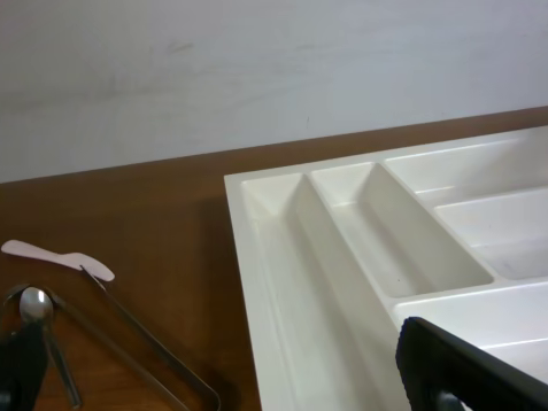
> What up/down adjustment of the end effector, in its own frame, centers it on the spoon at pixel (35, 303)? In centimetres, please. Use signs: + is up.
-15.8
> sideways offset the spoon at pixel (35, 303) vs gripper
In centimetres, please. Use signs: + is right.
-17.4
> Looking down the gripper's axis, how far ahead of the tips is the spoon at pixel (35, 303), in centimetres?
19.7
